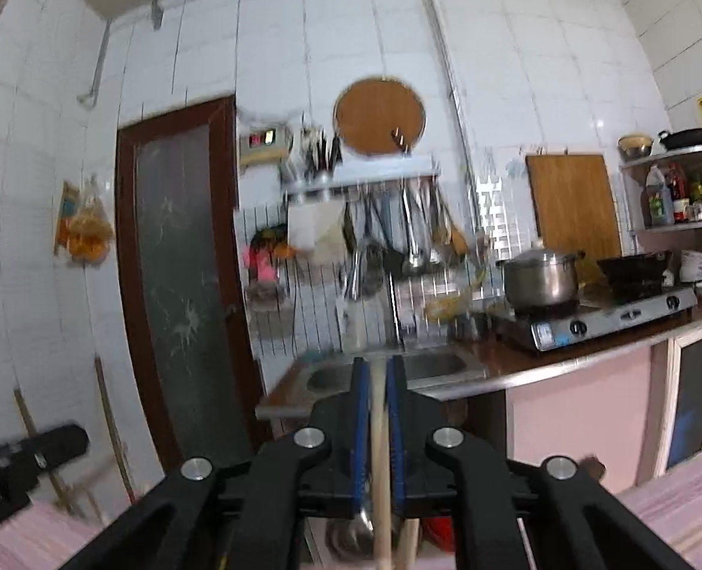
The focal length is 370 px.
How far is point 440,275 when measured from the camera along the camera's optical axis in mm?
1345

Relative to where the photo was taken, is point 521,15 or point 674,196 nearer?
point 674,196

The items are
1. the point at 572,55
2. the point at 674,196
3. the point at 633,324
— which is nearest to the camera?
the point at 633,324

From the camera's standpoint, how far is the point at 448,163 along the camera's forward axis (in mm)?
1373

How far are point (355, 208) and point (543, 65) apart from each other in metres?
1.172

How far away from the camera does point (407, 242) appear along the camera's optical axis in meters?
1.297

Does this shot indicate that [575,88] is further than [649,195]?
Yes

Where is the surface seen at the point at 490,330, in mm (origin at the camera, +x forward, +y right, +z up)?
(1258, 501, -169)

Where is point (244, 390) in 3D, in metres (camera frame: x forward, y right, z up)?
(1.462, -0.451, -0.445)

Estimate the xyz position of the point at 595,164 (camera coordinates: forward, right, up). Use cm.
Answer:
(132.8, 110.2, 54.3)

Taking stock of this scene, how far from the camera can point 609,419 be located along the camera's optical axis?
873mm

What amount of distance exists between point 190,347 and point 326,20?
1602mm

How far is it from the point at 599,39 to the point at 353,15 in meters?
1.348

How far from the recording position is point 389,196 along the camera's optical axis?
1335mm

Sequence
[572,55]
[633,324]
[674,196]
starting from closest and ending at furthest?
[633,324]
[674,196]
[572,55]

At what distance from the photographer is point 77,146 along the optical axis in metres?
1.395

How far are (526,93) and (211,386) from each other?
6.274 ft

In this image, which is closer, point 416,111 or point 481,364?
point 481,364

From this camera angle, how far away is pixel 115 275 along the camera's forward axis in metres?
1.472

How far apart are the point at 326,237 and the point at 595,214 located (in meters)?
1.156

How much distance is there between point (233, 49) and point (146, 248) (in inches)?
39.49

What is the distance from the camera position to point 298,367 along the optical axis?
1204 mm

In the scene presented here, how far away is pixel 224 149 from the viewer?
1418mm
